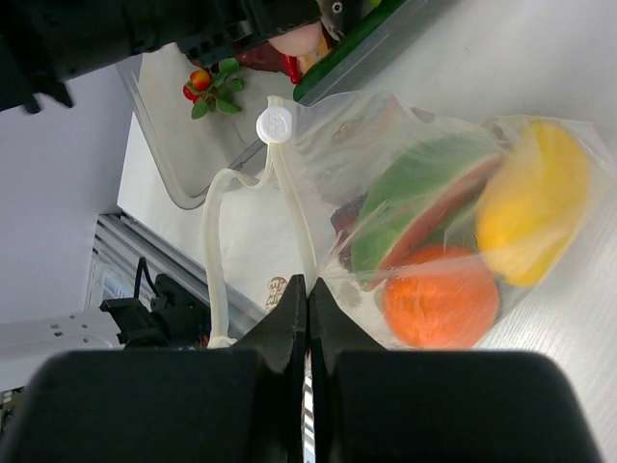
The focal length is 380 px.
### Compare the depth of the surface at <202, 166> and the surface at <421, 211>. Which is farther? Return JSON.
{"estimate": "surface at <202, 166>"}

### Compare the depth of the surface at <586, 353> and the surface at <165, 266>. Which is farther? Return JSON.
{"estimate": "surface at <165, 266>"}

### Compare the depth of the surface at <405, 363> and the surface at <579, 15>. Which is farther? Return JSON.
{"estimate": "surface at <579, 15>"}

